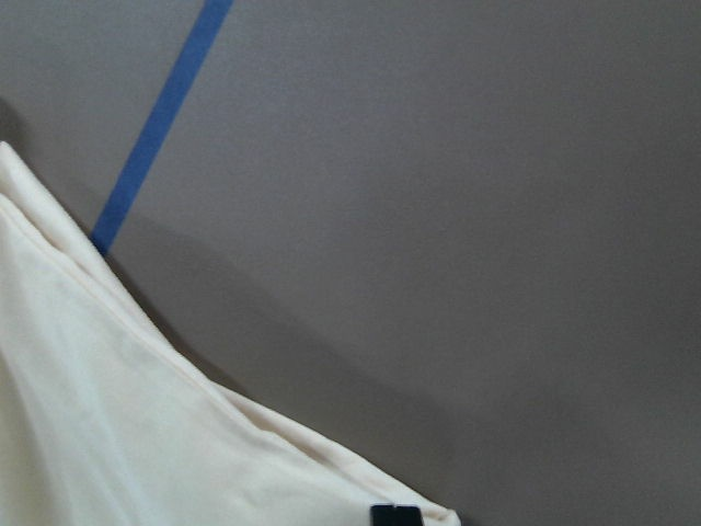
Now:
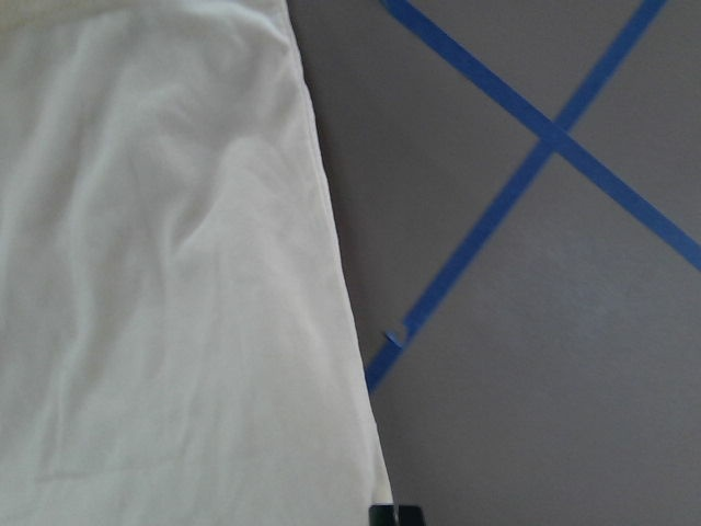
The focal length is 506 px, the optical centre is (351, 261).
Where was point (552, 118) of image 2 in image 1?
out of view
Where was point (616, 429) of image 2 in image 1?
out of view
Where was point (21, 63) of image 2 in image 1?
out of view
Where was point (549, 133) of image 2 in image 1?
out of view
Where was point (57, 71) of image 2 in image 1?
out of view
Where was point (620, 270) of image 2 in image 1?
out of view
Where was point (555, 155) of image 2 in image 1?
out of view
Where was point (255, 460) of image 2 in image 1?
out of view
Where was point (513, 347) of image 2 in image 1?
out of view
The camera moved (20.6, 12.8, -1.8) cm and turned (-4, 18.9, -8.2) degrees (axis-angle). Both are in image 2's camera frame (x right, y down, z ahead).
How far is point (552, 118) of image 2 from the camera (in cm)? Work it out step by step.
Match in image 1: out of view, so can't triangulate
Depth ≈ 25.0 cm
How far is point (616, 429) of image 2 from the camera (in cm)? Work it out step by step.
Match in image 1: out of view, so can't triangulate
Depth ≈ 27.0 cm
